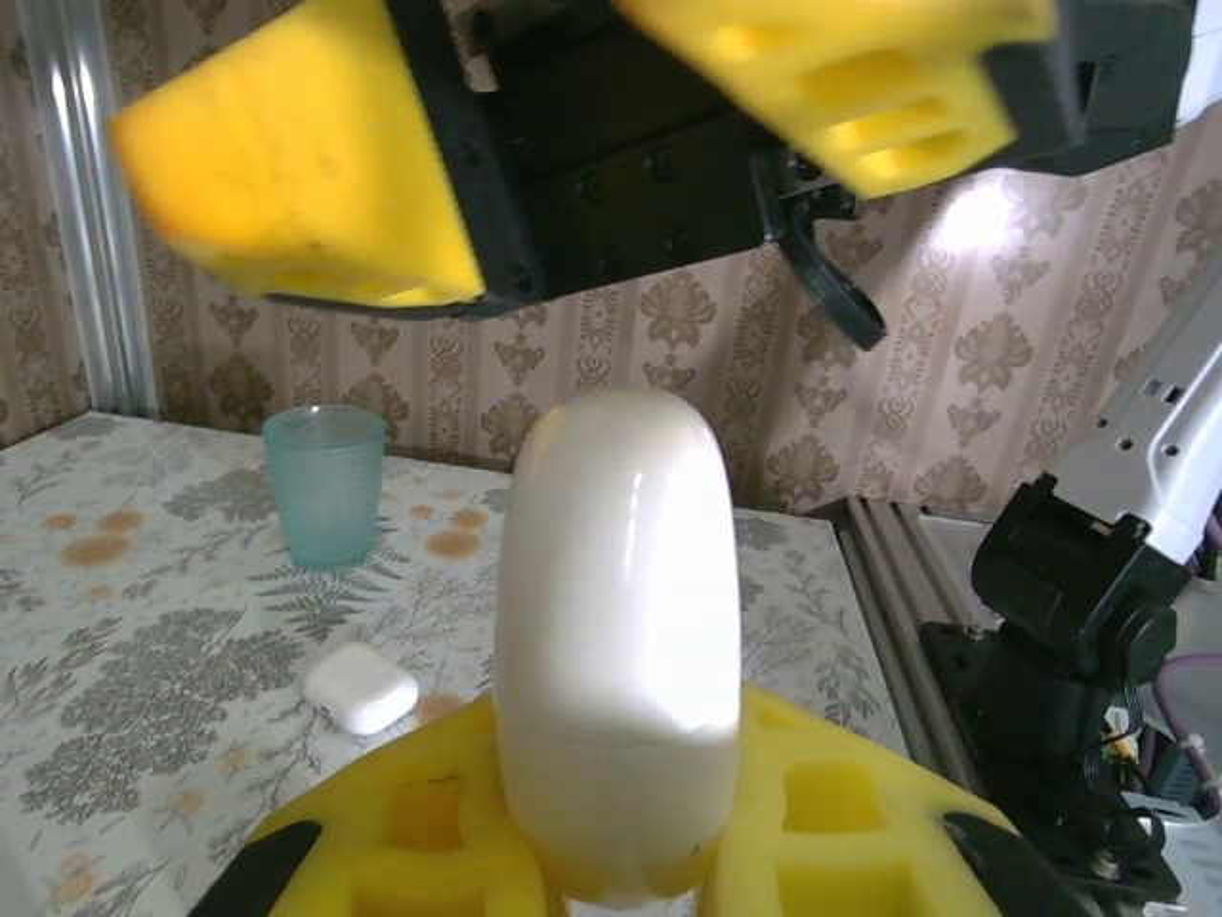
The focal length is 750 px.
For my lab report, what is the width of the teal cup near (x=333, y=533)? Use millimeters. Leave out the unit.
68
